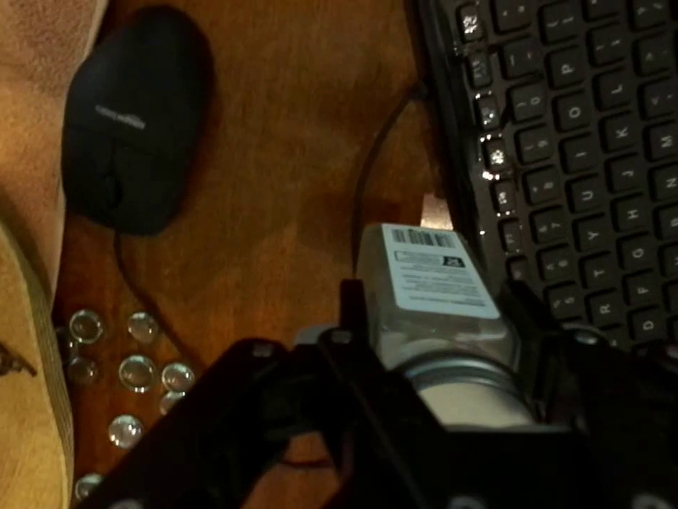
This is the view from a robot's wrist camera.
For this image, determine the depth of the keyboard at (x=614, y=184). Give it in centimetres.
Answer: 23.7
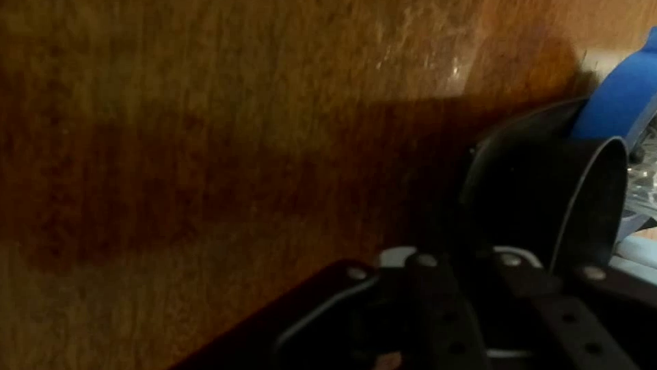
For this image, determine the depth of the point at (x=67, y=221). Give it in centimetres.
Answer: 11.9
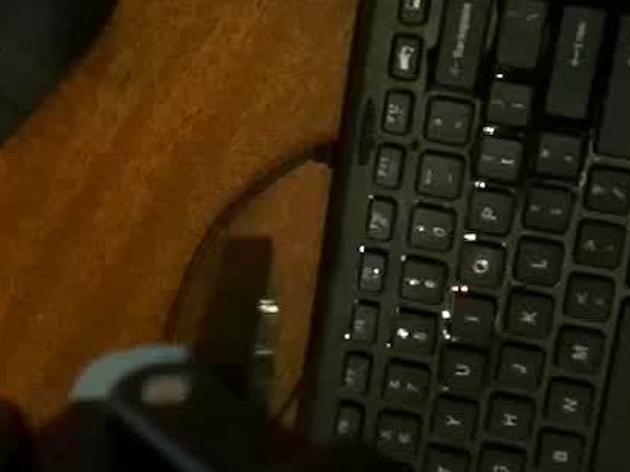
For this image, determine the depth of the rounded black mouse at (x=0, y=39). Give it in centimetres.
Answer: 41.4
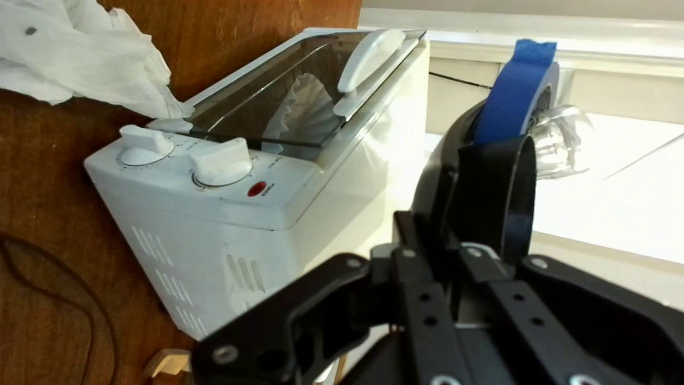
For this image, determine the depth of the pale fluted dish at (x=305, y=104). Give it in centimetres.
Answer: 35.3
